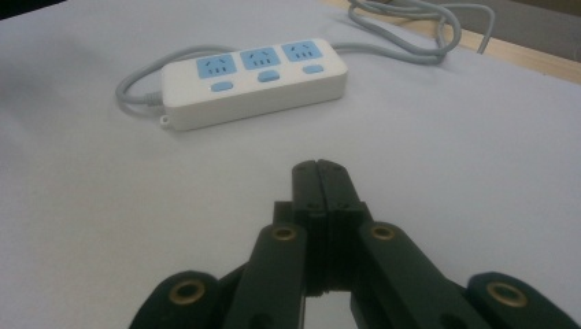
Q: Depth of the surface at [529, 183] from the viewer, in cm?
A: 22.7 centimeters
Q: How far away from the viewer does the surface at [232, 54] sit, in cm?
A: 28.9 centimeters
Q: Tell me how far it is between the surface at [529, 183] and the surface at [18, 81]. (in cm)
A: 48.8 centimeters
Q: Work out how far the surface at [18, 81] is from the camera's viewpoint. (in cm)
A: 31.1 centimeters
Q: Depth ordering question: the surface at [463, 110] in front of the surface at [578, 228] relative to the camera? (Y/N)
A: N
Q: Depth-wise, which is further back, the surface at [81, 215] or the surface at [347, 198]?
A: the surface at [81, 215]
